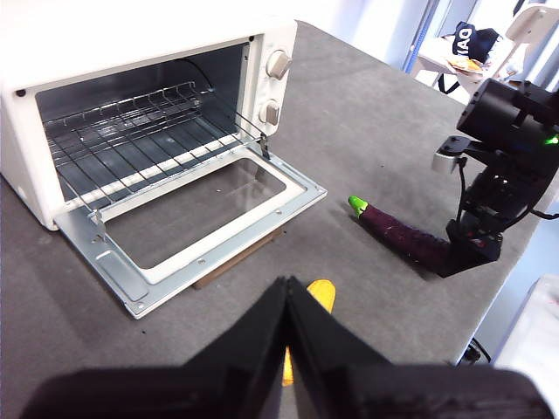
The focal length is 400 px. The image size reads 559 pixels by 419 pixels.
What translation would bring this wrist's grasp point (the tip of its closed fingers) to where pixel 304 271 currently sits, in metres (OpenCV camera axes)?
(0.022, 0.047, 0.372)

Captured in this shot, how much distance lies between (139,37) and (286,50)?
0.667 ft

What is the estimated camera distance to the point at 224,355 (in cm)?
8.2

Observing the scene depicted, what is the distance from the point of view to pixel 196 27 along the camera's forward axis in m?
0.448

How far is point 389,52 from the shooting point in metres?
1.702

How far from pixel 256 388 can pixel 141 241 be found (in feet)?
1.487

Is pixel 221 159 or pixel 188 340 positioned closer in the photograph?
pixel 188 340

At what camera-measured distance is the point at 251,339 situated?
0.290ft

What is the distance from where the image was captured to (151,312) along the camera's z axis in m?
0.431

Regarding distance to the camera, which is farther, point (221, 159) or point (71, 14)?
point (221, 159)

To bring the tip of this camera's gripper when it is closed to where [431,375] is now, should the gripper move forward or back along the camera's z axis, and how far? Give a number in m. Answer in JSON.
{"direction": "back", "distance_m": 0.068}

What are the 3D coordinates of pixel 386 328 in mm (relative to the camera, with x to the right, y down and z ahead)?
(116, 137, 459)

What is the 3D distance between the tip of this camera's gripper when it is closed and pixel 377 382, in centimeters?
7.1

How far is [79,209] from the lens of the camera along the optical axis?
45.1 centimetres

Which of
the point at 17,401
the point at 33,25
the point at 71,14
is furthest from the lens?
the point at 71,14

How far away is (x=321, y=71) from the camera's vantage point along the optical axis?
35.57 inches

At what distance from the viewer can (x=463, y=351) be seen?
457 millimetres

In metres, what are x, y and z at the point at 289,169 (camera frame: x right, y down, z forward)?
(0.005, -0.057, 0.557)

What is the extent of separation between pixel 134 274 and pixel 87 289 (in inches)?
3.27

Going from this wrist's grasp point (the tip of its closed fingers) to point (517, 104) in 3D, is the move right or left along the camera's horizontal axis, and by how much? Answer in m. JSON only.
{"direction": "right", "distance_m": 0.214}

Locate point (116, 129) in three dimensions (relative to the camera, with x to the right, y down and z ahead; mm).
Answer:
(-249, -119, 587)

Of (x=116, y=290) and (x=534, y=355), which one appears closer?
(x=116, y=290)

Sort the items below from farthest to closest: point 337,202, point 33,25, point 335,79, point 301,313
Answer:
1. point 335,79
2. point 337,202
3. point 33,25
4. point 301,313

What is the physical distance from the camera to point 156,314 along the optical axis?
16.93 inches

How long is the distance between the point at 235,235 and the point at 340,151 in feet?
1.027

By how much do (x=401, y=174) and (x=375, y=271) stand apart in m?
0.231

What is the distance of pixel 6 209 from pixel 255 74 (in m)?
0.358
